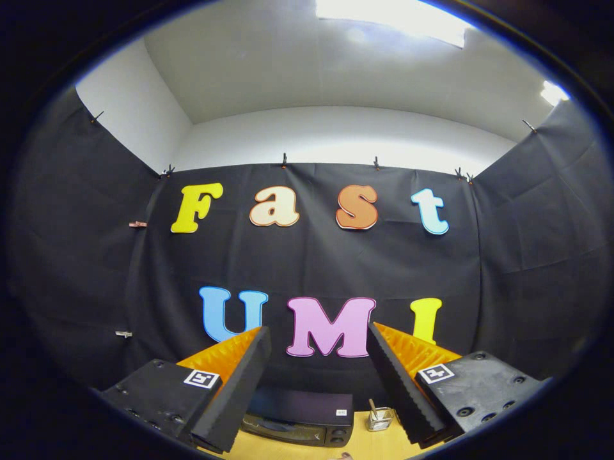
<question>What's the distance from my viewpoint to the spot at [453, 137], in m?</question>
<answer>About 1.382 meters</answer>
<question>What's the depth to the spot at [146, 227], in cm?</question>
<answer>About 95.4 centimeters</answer>
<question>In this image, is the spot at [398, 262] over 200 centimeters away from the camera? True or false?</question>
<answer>False</answer>
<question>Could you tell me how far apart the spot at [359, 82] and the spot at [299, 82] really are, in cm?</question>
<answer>About 55.3 centimeters</answer>
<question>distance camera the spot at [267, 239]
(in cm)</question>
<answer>About 89.5 centimeters</answer>
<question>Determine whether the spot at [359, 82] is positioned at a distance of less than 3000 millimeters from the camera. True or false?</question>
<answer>True</answer>
